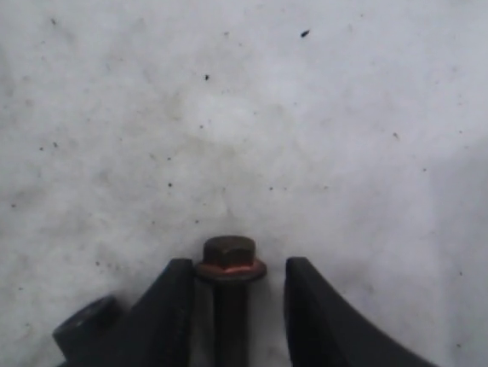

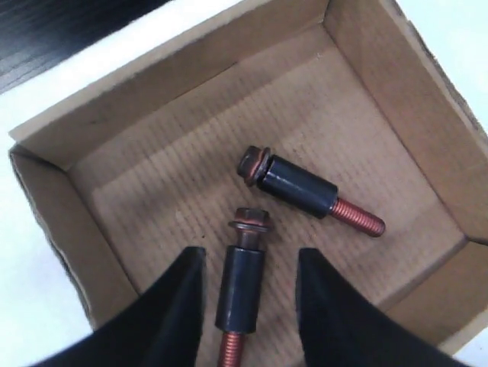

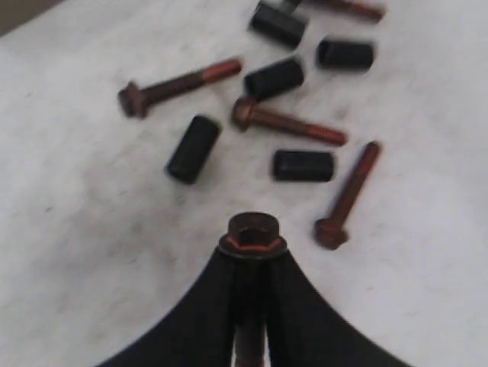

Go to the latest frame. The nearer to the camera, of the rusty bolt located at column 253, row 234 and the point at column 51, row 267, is the rusty bolt located at column 253, row 234.
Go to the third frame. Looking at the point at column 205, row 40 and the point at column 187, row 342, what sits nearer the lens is the point at column 187, row 342.
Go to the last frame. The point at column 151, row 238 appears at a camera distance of 7.8 inches.
